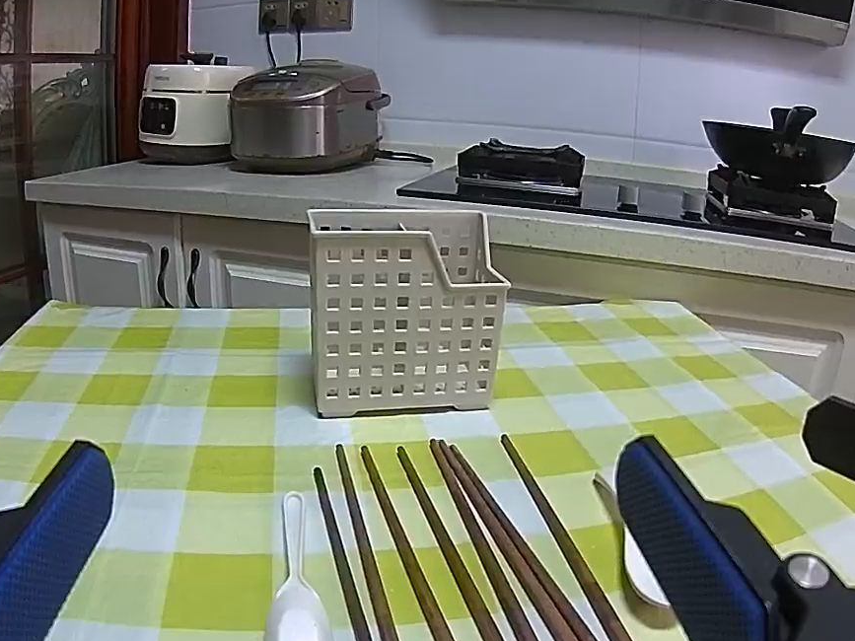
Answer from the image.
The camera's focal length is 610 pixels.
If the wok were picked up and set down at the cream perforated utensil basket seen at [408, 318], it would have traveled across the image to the left.
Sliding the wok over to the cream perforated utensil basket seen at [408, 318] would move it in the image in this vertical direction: down.
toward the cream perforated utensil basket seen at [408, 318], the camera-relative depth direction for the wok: closer
